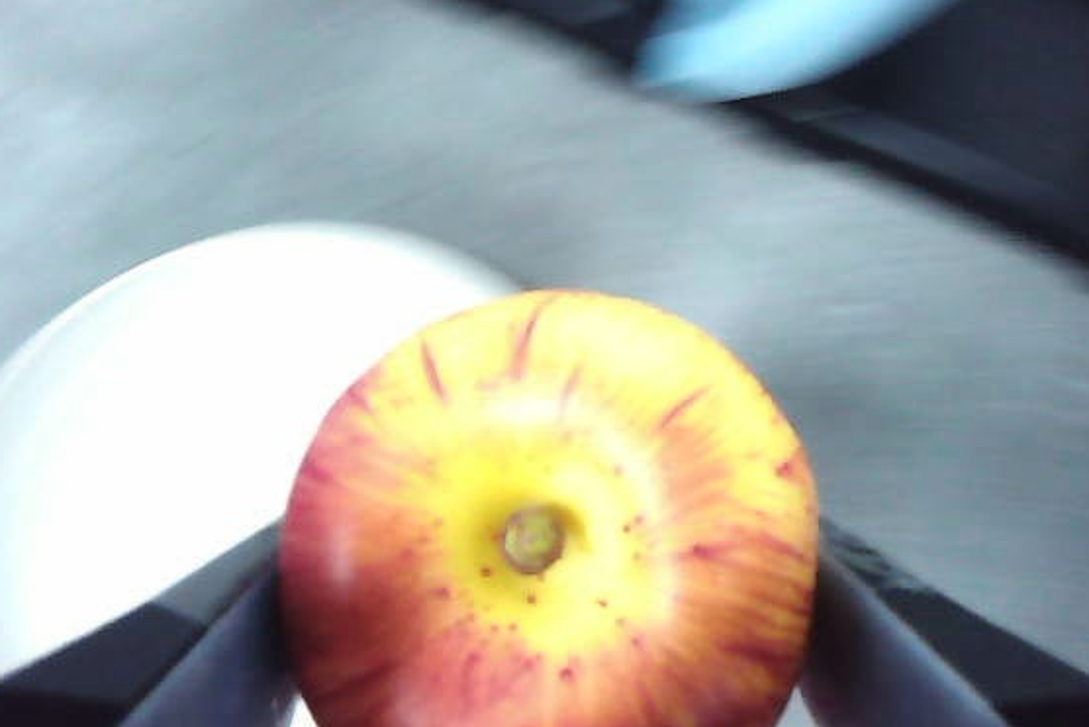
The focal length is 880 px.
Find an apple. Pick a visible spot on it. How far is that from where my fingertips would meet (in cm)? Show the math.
Where the fingertips would meet: at (551, 520), depth: about 13.4 cm
Apple: at (547, 537), depth: about 9.8 cm
Ahead = object depth - fingertip depth = 9.8 - 13.4 = -3.6 cm
Right of the fingertips: about 0.0 cm
Down from the fingertips: about -0.5 cm
Total distance = sqrt(ahead^2 + right^2 + down^2) = sqrt((-3.6)^2 + 0.0^2 + (-0.5)^2) = 3.6 cm
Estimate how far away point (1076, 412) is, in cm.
25.2
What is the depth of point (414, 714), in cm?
9.8
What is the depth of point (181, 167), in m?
0.31
